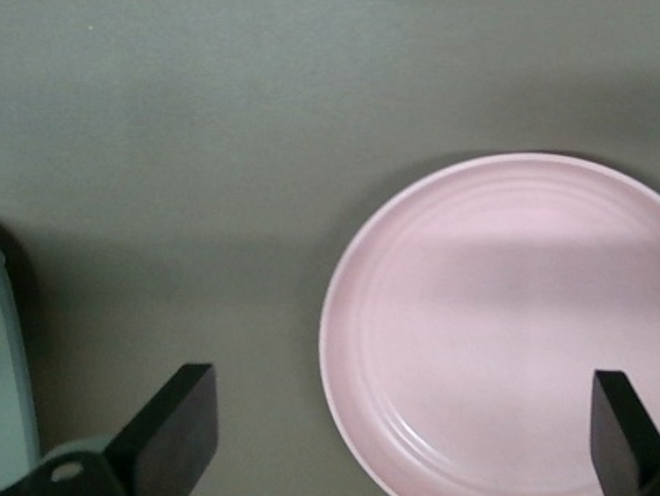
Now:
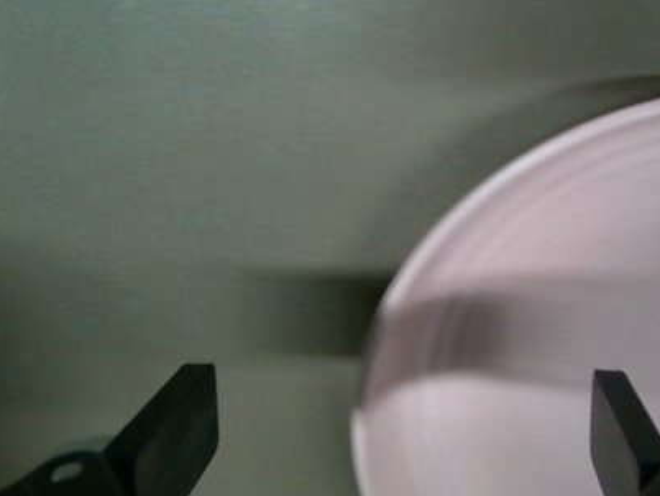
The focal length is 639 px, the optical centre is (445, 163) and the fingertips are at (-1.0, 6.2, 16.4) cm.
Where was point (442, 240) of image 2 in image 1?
[367, 234]
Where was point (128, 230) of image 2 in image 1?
[190, 237]
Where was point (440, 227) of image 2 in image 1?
[367, 227]
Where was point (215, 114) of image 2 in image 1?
[247, 170]
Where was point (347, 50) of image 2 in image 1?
[321, 136]
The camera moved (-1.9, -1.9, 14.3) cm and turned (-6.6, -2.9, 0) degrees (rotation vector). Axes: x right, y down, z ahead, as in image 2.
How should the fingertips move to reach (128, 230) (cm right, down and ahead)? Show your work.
Same point in image 1: (190, 237)
Lens distortion: small
Corrected for the turn = (190, 237) rotated by (6.6, 2.9, 0) degrees = (228, 162)
Shift in x = 228 - 128 = 100 px
Pixels from centre = 228 - 445 = -217 px
Depth = (focal length * move right - pixels from centre * move ahead) / shift = (639 * (-1.9) - (-217) * 14.3) / 100 = (-1214.1 - (-3103.1)) / 100 = 1889 / 100 = 18.9 cm
Right of the camera = (x - centre x) * depth / focal length = (128 - 445) * 18.9 / 639 = -9.4 cm
Down from the camera = (y - centre y) * depth / focal length = (230 - 163) * 18.9 / 639 = 2.0 cm
Offset = (right, down, depth) - fingertips = (-9.4, 2.0, 18.9) - (-1.0, 6.2, 16.4) = (-8.4, -4.2, 2.5) cm
Is that point where the fingertips would close? no
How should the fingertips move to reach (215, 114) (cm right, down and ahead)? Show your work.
Same point in image 1: (247, 170)
Lens distortion: small
Corrected for the turn = (247, 170) rotated by (6.6, 2.9, 0) degrees = (281, 97)
Shift in x = 281 - 215 = 66 px
Pixels from centre = 281 - 445 = -164 px
Depth = (focal length * move right - pixels from centre * move ahead) / shift = (639 * (-1.9) - (-164) * 14.3) / 66 = (-1214.1 - (-2345.2)) / 66 = 1131.1 / 66 = 17.1 cm
Right of the camera = (x - centre x) * depth / focal length = (215 - 445) * 17.1 / 639 = -6.2 cm
Down from the camera = (y - centre y) * depth / focal length = (114 - 163) * 17.1 / 639 = -1.3 cm
Offset = (right, down, depth) - fingertips = (-6.2, -1.3, 17.1) - (-1.0, 6.2, 16.4) = (-5.2, -7.5, 0.7) cm
Is that point where the fingertips would close? no
